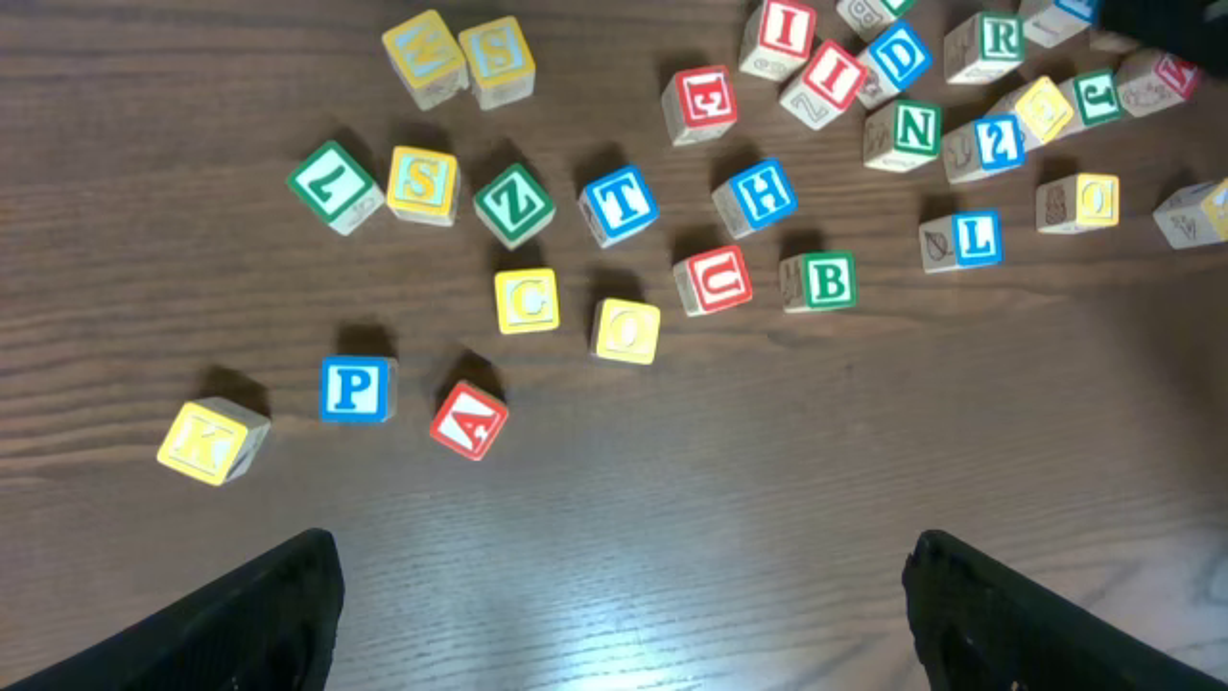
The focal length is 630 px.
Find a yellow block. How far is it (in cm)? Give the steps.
Position in the image: (526, 288)
Endpoints: (525, 271), (530, 331)
Size in pixels = √((530 − 525)² + (331 − 271)²) = 60 px
Physical size ≈ 3.0 cm
Depth = focal length × physical size ÷ size in pixels = 630 × 3.0 ÷ 60 = 31.5 cm
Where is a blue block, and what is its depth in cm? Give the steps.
Position in the image: (355, 377)
Endpoints: (321, 389), (396, 389)
Size in pixels = 396 − 321 = 75 px
Physical size ≈ 3.4 cm
Depth = focal length × physical size ÷ size in pixels = 630 × 3.4 ÷ 75 = 28.6 cm
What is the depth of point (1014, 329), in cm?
39.4
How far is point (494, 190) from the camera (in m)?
0.31
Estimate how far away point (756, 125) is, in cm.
36.5
